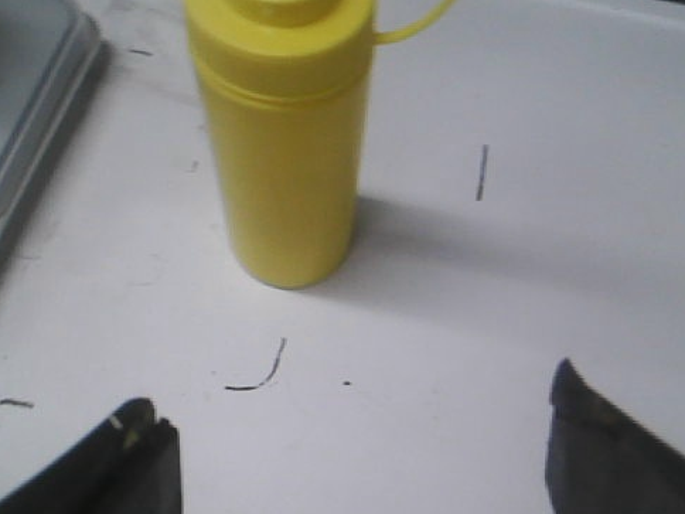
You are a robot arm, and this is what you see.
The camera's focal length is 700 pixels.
**What's the range from the camera to point (254, 380)?**
Estimated at 12.9 inches.

**Is it point (522, 152) or point (338, 221) that's farther from the camera?**
point (522, 152)

**I'd like to know the distance between point (583, 344) and point (600, 448).**
10.6 inches or so.

**Of point (108, 486) and point (583, 344), which lies nearer to the camera?**
Point (108, 486), it seems.

**camera to point (413, 305) distance pls**
I'd estimate 13.8 inches.

**please estimate depth for point (600, 448)**
Close to 3.7 inches.

**Work out how far point (108, 486) is from point (413, 305).**
The distance is about 10.7 inches.

**Length of the straight line joining point (522, 152) and point (254, 380)?**
Close to 7.8 inches.

